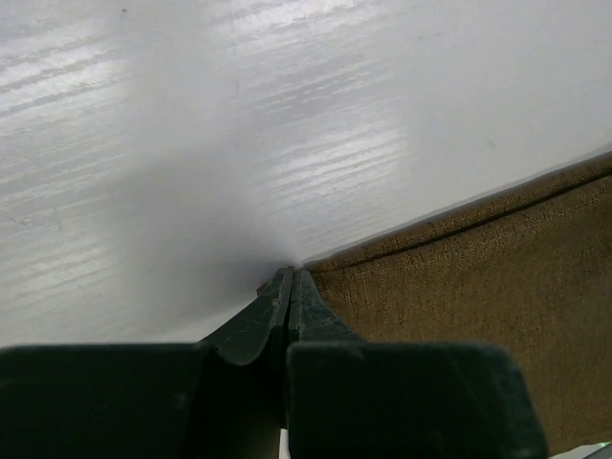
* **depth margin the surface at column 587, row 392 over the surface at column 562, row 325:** 1.6 inches
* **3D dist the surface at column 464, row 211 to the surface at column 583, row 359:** 6.1 inches
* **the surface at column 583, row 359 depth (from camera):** 9.2 inches
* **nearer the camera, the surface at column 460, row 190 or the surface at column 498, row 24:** The surface at column 498, row 24
